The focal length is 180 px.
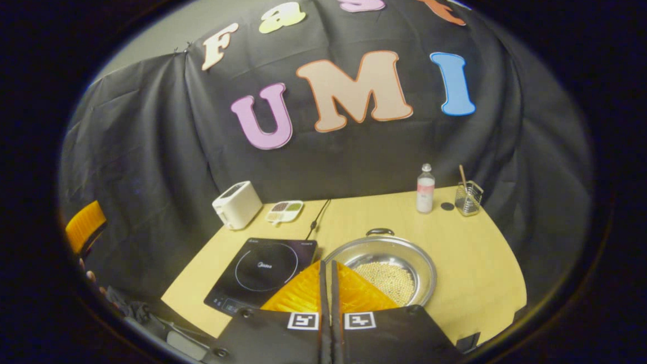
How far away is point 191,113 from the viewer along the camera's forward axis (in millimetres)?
603

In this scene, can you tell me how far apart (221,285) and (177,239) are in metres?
0.601

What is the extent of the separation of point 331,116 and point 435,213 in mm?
549

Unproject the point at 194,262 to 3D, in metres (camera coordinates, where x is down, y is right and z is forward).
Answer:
(0.383, -0.563, 0.546)

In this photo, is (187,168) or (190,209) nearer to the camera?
(187,168)

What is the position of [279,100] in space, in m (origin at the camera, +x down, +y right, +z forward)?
(-0.353, -0.168, 0.599)

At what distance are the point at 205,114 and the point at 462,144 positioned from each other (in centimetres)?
109.8

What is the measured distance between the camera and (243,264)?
422 millimetres

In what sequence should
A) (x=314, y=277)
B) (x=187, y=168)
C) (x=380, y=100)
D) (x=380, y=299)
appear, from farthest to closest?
(x=187, y=168), (x=380, y=100), (x=314, y=277), (x=380, y=299)

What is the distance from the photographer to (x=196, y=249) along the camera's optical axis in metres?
0.765

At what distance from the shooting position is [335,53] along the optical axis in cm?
47.2

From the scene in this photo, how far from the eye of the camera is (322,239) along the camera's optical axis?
0.578 meters

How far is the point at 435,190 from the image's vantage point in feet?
2.235

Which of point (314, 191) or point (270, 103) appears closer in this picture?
point (270, 103)

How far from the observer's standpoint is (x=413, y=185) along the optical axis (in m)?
0.697

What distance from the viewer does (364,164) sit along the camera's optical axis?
69.1 cm

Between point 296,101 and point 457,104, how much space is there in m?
0.612
